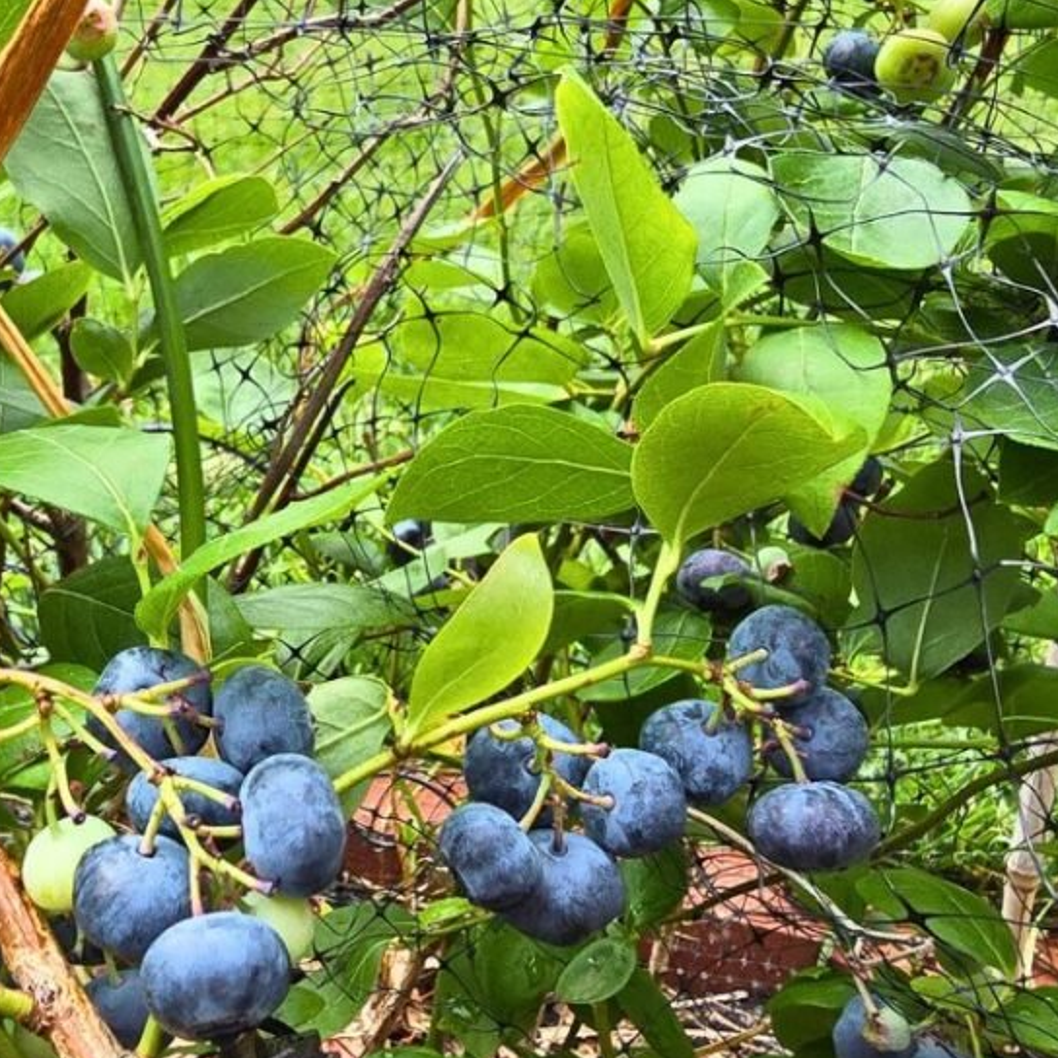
<question>Give me the range from the camera to the cluster of blueberries near column 666, row 773.</question>
<answer>approximately 21 centimeters</answer>
<question>Okay, and how long is the cluster of blueberries near column 666, row 773?</question>
<answer>approximately 4 centimeters</answer>
